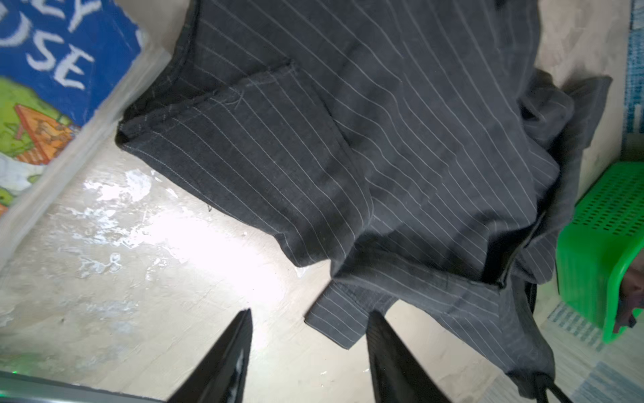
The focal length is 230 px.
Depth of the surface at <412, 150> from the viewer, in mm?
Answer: 219 mm
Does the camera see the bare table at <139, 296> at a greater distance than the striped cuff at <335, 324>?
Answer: nope
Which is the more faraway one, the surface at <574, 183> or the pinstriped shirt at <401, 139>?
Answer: the surface at <574, 183>
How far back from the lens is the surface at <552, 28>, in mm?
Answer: 260 mm
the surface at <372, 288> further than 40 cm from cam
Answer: nope
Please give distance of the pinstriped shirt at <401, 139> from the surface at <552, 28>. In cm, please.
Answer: 24.2 cm
